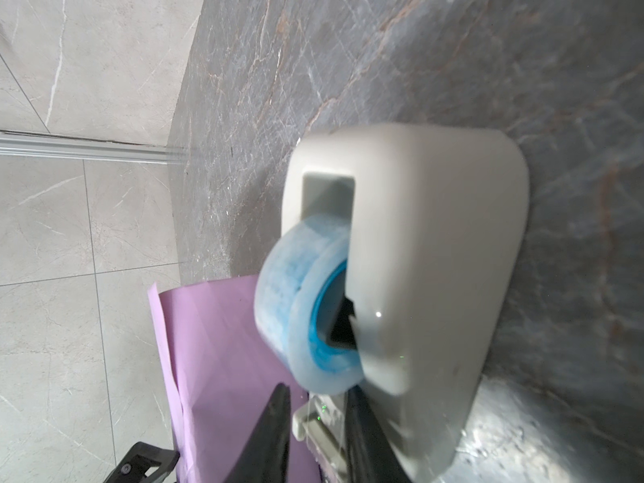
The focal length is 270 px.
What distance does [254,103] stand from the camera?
217mm

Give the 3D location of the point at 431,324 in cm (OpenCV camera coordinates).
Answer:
(2.6, 1.9, 6.4)

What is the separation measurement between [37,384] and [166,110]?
62.6 cm

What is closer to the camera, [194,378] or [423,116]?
[423,116]

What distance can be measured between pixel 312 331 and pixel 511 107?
0.263ft

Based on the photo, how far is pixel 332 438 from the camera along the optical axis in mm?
98

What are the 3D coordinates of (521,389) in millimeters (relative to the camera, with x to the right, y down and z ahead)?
(60, 42, 81)

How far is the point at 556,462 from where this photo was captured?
0.08 metres

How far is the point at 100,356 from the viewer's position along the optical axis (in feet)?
2.12

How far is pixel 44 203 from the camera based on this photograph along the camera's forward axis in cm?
61.0

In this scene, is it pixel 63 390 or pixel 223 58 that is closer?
pixel 223 58

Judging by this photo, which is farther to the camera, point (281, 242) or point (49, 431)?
point (49, 431)

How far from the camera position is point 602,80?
0.205ft

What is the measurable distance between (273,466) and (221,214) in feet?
0.96

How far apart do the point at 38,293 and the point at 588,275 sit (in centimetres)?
87.7

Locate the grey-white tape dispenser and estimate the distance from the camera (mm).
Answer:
[430,234], 56 mm

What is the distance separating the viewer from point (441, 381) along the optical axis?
76mm

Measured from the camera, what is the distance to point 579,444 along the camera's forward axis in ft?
0.23
